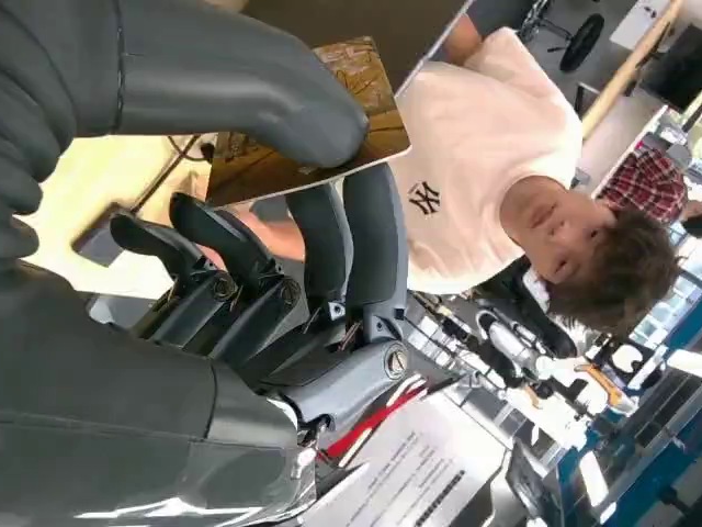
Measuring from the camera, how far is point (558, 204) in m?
0.732

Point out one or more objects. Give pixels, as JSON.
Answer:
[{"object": "card", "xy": [264, 175]}]

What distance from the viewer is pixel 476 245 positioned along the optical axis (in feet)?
2.909

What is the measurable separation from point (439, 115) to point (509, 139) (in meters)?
0.133

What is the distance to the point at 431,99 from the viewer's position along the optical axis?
86.6 cm

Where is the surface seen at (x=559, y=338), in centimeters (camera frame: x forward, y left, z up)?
(202.9, -90.8, -32.7)

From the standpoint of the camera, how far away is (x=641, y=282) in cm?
66.0

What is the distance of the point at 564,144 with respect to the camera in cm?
83.9

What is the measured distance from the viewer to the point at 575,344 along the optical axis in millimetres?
1998

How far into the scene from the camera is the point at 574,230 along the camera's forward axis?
27.88 inches

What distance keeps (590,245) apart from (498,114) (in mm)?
293

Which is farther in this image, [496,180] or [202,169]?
[496,180]

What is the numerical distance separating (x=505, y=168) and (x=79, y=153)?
0.660 m

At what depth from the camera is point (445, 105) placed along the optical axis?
33.85 inches

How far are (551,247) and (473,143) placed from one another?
0.243m

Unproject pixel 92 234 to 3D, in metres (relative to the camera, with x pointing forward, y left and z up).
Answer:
(0.521, 0.281, 0.032)
